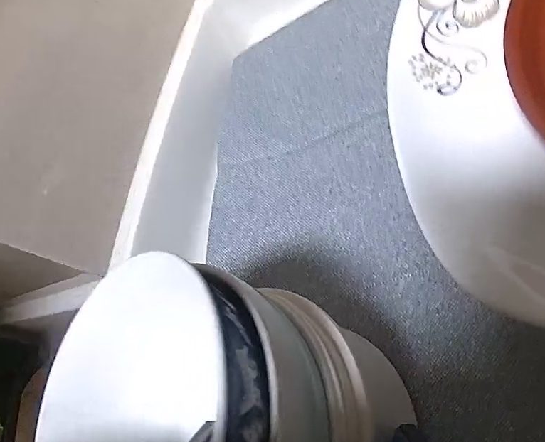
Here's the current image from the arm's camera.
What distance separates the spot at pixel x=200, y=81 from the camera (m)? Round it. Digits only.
0.36
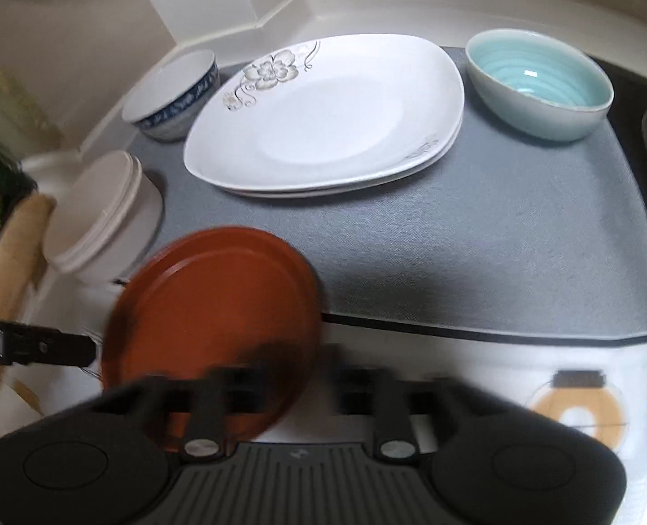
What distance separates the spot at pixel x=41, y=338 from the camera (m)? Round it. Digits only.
0.13
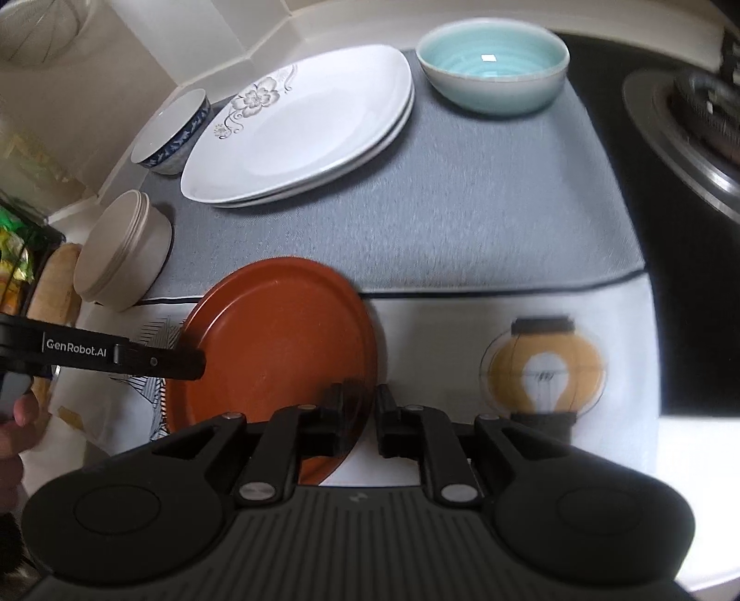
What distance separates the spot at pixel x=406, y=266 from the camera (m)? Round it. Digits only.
0.20
